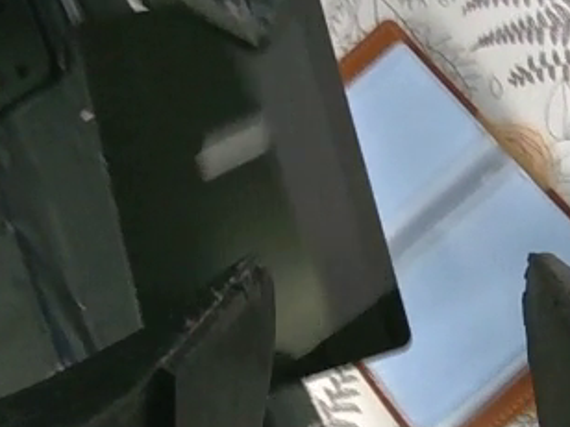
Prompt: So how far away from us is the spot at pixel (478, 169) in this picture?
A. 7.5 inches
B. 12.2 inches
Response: B. 12.2 inches

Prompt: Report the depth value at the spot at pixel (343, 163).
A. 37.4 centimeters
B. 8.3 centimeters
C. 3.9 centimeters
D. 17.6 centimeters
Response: D. 17.6 centimeters

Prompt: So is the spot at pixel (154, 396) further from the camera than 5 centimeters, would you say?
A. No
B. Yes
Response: B. Yes

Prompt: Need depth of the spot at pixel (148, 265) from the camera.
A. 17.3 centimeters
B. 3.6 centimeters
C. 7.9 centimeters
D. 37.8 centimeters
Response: A. 17.3 centimeters

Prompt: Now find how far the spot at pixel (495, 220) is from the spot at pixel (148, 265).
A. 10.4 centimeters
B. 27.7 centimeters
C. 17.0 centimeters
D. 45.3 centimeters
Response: C. 17.0 centimeters

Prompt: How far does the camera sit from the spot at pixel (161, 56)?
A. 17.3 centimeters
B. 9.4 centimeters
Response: A. 17.3 centimeters

